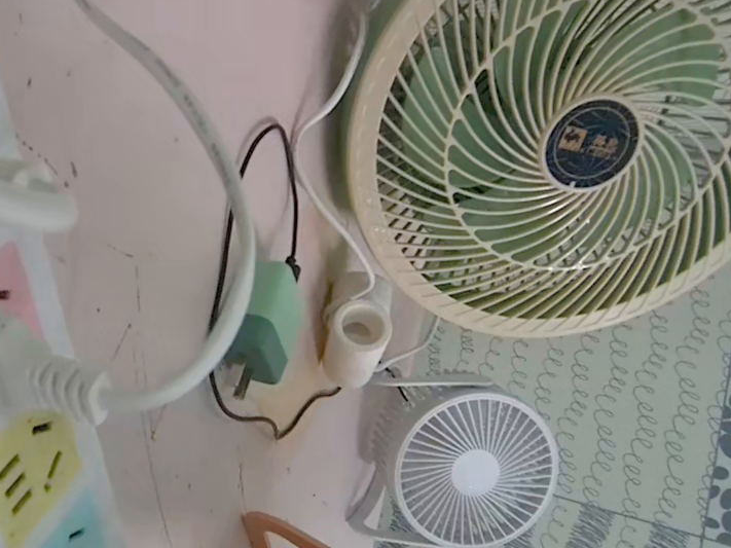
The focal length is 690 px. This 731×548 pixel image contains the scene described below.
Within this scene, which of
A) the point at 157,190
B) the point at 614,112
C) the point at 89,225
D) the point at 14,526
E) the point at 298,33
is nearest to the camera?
the point at 14,526

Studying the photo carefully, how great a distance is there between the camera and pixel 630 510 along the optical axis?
2.576 ft

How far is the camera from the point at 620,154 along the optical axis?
43.4 centimetres

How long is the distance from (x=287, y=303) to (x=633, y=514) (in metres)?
0.555

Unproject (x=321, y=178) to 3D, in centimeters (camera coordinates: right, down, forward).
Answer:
(-2.9, -5.2, 42.5)

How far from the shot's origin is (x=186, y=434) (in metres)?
0.313

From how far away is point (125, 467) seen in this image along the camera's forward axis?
0.265 m

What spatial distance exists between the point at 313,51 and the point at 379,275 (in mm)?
167

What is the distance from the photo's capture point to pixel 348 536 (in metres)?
0.610

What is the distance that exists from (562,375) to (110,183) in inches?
26.45

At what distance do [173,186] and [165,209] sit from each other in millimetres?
10

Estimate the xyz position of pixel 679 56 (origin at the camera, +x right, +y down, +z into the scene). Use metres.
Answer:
(0.143, -0.100, 0.427)

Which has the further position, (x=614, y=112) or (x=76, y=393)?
(x=614, y=112)

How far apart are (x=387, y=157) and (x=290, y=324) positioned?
0.124 m

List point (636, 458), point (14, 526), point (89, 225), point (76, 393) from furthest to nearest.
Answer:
1. point (636, 458)
2. point (89, 225)
3. point (14, 526)
4. point (76, 393)

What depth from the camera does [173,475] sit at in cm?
30.7

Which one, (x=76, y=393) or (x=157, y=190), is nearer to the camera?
(x=76, y=393)

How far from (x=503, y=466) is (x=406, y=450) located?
0.076 metres

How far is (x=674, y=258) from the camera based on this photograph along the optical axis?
476 millimetres

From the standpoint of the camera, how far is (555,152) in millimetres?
428

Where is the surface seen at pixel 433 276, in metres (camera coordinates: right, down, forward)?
(0.034, 0.002, 0.458)

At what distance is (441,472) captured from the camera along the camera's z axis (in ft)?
1.973

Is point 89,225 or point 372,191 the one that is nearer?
point 89,225
